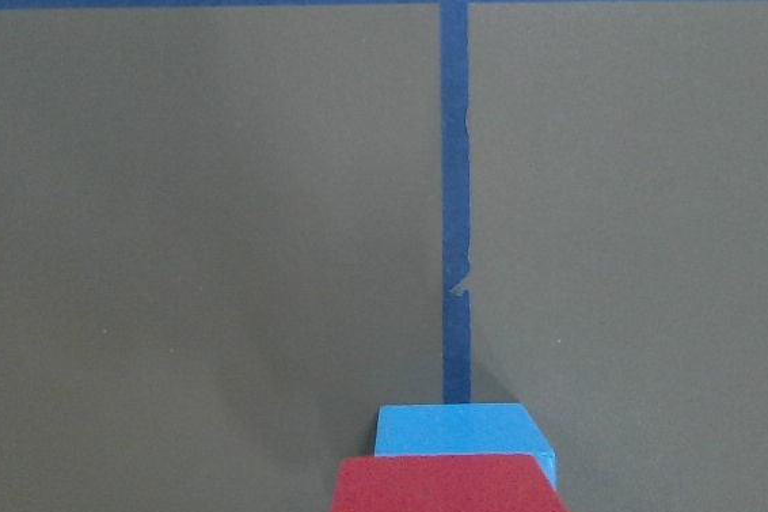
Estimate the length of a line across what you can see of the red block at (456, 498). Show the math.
True span ≈ 4.9 cm
Opposite edges: (334, 498), (558, 498)
Span in the image = 558 - 334 = 224 px
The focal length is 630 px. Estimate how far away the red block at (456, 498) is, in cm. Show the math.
Distance = focal length · true span / span in the image = 630 · 4.9 / 224 = 13.8 cm
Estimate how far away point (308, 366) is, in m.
0.22
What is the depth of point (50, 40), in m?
0.22
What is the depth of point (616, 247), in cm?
22.3
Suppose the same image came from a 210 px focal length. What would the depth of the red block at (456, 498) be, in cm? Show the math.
Distance = focal length · true span / span in the image = 210 · 4.9 / 224 = 4.6 cm
